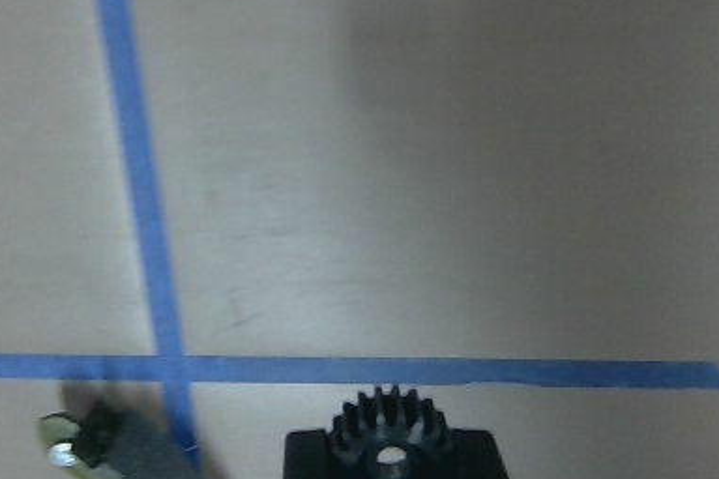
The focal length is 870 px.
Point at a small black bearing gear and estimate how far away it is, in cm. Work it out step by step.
Location: (394, 474)
Edges: (330, 463), (451, 452)
Size in the image = √((451 - 330)² + (463 - 452)²) = 121 px
Physical size ≈ 2.0 cm
Distance = focal length × physical size / size in the image = 870 × 2.0 / 121 = 14.4 cm
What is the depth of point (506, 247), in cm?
26.8
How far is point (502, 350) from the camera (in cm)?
27.9
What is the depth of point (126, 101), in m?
0.265
